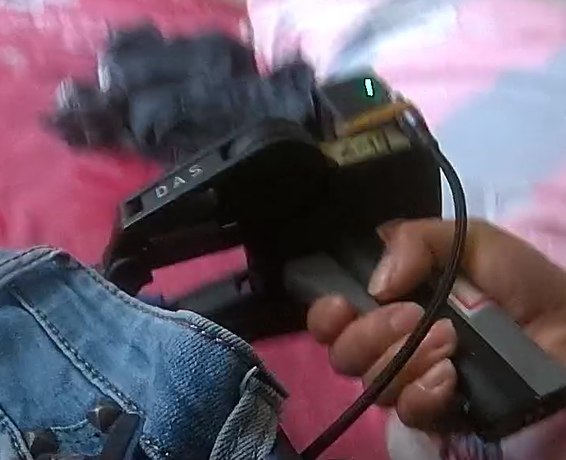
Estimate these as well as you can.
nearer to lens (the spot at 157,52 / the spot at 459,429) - The spot at 459,429.
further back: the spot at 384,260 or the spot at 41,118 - The spot at 41,118.
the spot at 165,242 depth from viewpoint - 24.0 centimeters.
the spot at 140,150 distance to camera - 53.5 centimeters.
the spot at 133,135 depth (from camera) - 53.9 centimeters.
